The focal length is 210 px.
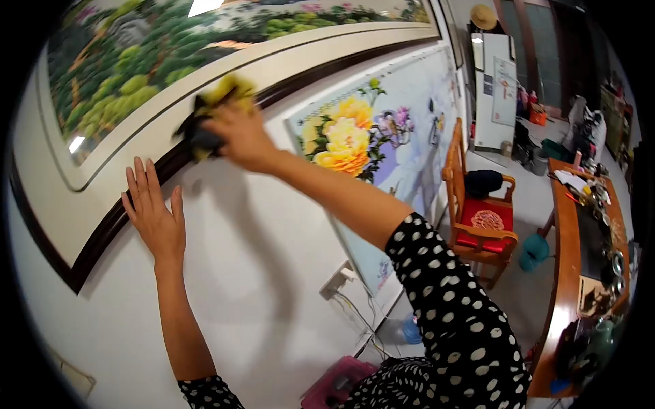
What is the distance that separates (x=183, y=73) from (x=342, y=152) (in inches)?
18.87

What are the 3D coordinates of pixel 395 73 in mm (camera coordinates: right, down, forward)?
(291, -519, 766)

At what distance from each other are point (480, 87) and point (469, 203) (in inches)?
74.17

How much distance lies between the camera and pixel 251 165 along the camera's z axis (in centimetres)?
30.1

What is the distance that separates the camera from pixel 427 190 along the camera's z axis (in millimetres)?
1296

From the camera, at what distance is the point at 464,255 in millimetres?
1156

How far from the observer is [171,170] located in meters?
0.28

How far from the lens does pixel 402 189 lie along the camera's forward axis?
0.98 m

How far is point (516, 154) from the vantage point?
186.5cm

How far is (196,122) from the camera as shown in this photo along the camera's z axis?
0.923ft

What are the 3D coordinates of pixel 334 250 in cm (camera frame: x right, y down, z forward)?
(2.4, 20.3, 73.0)

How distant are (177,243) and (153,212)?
61 millimetres

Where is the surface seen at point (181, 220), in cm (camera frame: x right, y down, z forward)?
(-23.0, 4.2, 26.8)

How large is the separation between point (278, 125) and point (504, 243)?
126.7cm

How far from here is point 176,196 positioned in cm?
26.2

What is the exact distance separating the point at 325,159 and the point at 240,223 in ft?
0.93

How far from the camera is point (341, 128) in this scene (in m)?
0.60
